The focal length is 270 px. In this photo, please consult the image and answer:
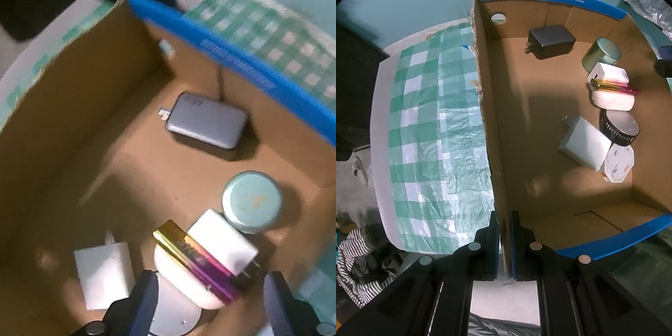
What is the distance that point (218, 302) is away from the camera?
0.588ft

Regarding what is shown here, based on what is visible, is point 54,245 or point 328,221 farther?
point 54,245

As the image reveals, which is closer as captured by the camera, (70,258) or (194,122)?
(194,122)

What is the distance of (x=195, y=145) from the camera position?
24.5cm

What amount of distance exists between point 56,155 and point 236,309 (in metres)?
0.220

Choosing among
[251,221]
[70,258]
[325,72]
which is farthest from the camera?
[325,72]

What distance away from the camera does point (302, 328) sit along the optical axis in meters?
0.060

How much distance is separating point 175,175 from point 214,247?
9.0cm

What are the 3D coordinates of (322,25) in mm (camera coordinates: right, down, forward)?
(379, -400, 551)

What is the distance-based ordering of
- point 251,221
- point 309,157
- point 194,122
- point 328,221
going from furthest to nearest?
point 194,122
point 309,157
point 251,221
point 328,221

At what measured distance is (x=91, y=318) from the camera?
0.796ft

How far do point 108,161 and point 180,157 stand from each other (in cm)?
7.6

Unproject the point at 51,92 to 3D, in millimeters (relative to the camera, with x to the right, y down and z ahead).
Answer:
(-98, -65, 203)

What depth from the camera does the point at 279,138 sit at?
20.8 centimetres

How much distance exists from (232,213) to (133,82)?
0.179m

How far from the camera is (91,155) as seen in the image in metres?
0.282

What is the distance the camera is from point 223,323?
0.570ft

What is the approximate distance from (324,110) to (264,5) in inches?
28.07

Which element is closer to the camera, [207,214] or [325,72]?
[207,214]

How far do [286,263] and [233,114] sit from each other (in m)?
0.127

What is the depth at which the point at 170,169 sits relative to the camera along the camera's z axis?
0.259m

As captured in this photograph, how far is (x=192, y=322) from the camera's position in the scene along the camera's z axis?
188 millimetres

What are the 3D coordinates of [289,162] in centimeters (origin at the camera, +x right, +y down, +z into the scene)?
(11.3, -0.8, 23.2)
